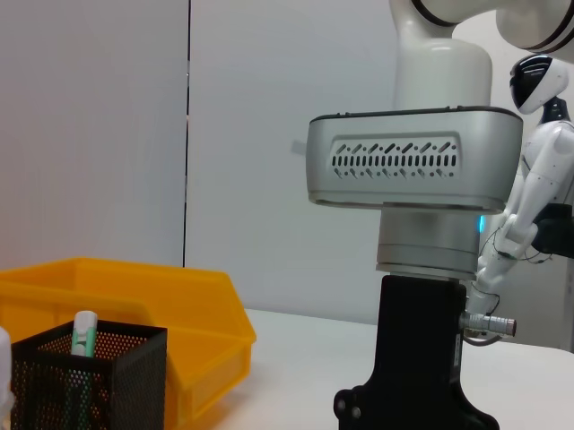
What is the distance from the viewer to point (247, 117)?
0.861 meters

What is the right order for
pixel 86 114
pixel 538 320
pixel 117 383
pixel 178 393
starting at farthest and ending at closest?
pixel 538 320 > pixel 86 114 > pixel 178 393 > pixel 117 383

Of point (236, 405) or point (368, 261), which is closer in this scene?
point (236, 405)

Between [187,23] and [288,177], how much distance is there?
0.293m

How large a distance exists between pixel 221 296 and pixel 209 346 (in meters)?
0.049

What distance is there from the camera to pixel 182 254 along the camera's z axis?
2.990 feet

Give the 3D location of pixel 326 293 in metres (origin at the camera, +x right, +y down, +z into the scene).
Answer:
(0.070, 0.119, 0.846)

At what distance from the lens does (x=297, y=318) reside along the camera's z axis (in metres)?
0.825

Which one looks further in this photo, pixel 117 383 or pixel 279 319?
pixel 279 319

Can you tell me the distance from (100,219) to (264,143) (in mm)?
278

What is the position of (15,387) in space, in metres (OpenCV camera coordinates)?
(-0.160, 0.103, 0.334)

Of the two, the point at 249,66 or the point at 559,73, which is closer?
the point at 249,66

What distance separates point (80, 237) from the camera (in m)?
0.682

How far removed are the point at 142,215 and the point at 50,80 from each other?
0.793ft

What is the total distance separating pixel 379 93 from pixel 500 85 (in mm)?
1713

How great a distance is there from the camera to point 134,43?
0.759 m

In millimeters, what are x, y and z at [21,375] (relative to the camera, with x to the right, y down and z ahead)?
(-156, 96, 332)

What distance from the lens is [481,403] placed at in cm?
54.2

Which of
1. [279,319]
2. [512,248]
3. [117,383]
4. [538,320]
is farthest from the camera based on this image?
[538,320]

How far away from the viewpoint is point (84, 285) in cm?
58.1

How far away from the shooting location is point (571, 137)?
168.9 cm

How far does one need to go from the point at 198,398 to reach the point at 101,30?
0.492 metres

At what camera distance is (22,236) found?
59.7cm
